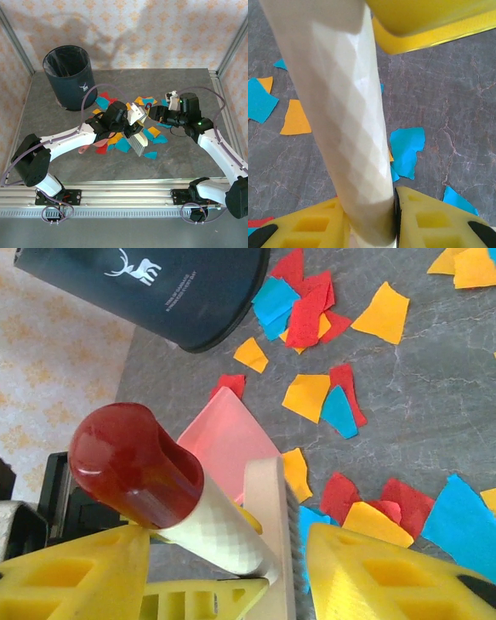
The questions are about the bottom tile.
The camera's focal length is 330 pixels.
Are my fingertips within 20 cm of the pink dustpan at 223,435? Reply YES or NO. NO.
